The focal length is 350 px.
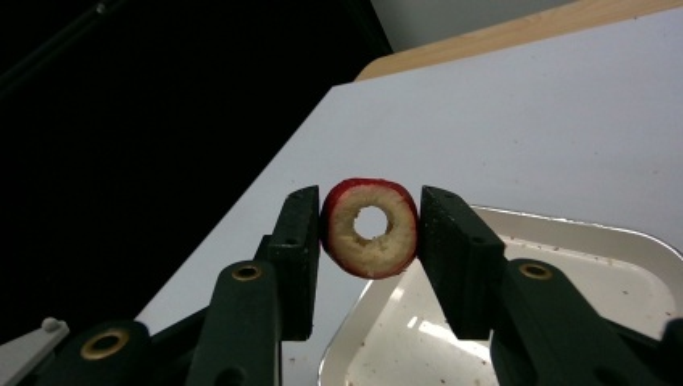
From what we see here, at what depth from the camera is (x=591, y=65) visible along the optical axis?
0.27m

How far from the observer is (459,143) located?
0.30 m

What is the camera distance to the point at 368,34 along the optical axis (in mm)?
1408

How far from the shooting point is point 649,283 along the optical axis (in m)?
0.16

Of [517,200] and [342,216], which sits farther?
[517,200]

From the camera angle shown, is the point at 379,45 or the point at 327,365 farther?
the point at 379,45

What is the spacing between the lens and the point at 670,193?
0.584 ft

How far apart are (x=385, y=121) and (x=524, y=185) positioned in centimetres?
20.5

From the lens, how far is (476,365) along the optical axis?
0.579ft

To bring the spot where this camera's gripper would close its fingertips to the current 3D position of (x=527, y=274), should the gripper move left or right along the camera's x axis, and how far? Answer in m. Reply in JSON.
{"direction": "right", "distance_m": 0.027}

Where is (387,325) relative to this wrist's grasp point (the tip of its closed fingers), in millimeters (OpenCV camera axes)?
(21, 78, 111)

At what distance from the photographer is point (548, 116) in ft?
0.86

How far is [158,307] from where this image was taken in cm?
43.8

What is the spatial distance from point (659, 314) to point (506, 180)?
0.12m

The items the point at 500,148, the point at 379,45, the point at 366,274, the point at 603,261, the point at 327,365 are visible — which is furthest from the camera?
the point at 379,45

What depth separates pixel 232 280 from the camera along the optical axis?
0.07 m

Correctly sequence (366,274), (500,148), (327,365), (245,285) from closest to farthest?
1. (245,285)
2. (366,274)
3. (327,365)
4. (500,148)

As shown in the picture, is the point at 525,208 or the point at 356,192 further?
the point at 525,208

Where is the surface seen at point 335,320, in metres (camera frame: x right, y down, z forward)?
(-0.004, 0.094, 0.255)

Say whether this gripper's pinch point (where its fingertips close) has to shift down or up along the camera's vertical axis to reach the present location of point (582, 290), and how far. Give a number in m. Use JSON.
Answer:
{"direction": "down", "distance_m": 0.042}

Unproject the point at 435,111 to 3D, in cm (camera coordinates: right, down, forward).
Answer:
(9.7, -8.3, 35.9)

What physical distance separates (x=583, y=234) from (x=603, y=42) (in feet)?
0.64

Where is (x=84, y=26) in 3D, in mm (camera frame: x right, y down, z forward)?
(-673, -437, 913)

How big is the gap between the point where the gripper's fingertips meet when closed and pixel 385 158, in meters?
0.25

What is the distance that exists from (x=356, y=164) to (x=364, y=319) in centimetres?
19.2

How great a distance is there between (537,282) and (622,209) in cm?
16.8
